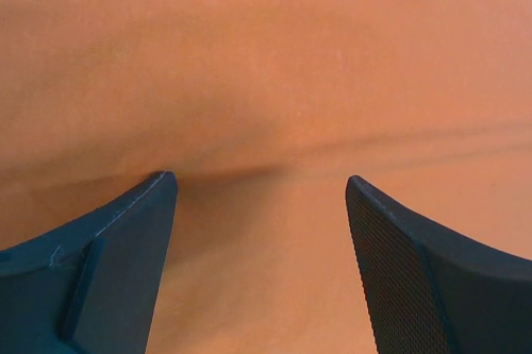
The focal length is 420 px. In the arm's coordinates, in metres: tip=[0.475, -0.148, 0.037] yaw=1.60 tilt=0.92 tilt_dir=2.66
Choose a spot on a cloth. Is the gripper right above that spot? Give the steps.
Cloth: pixel (263, 36)
Where the gripper would land: (232, 172)
Gap right in the image ≈ 0.014 m
Gap up in the image ≈ 0.054 m
Image right, in the arm's axes = (cos(yaw), sin(yaw)) = (cos(1.60), sin(1.60)) = (-0.029, 1.000)
Image up, in the arm's axes = (-sin(yaw), cos(yaw)) = (-1.000, -0.029)
Move = gap right × image right + gap up × image up = 0.014 × (-0.029, 1.000) + 0.054 × (-1.000, -0.029) = (-0.054, 0.012) m
New position = tip + move = (0.475, -0.148) + (-0.054, 0.012) = (0.421, -0.136) m
Distance to move = √((-0.054)² + 0.012²) = 0.055 m
Lined up (within 0.02 m)? 0.055 ≥ 0.02, so no
